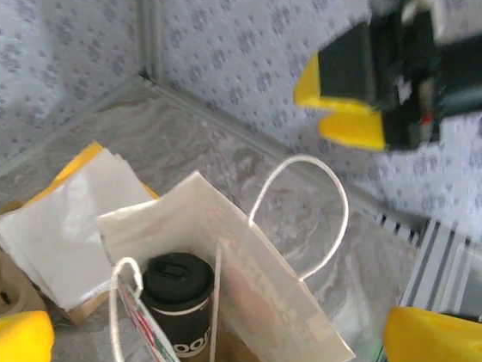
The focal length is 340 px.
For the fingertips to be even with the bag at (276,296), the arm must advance 19.0 centimetres.
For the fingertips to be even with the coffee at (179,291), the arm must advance 22.8 centimetres.
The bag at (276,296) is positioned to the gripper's right.
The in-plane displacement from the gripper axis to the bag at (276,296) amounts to 6.0 centimetres to the right and 15.4 centimetres down.
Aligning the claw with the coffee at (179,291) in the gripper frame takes 4.0 centimetres to the left and 18.2 centimetres down.
